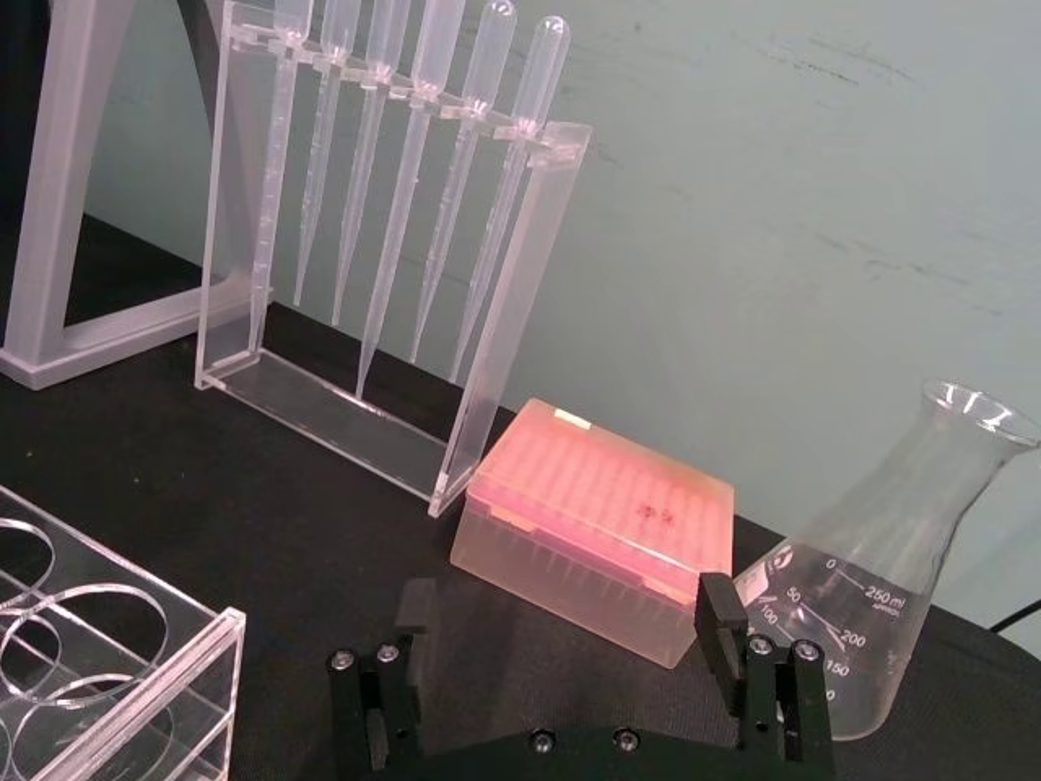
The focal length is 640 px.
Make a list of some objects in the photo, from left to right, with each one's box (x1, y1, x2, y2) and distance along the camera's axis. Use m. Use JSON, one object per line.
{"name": "clear acrylic pipette stand", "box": [195, 3, 590, 516], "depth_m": 0.279}
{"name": "clear acrylic tube rack", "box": [195, 0, 590, 516], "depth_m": 0.291}
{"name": "plastic transfer pipette", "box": [294, 0, 361, 306], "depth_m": 0.281}
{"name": "plastic transfer pipette", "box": [332, 0, 410, 325], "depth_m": 0.261}
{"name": "plastic transfer pipette", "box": [356, 0, 465, 397], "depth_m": 0.262}
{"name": "plastic transfer pipette", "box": [410, 0, 516, 363], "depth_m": 0.243}
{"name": "plastic transfer pipette", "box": [451, 16, 569, 382], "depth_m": 0.240}
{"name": "pink pipette tip box", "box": [452, 400, 734, 667], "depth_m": 0.267}
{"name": "glass Erlenmeyer flask", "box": [735, 381, 1041, 740], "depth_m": 0.248}

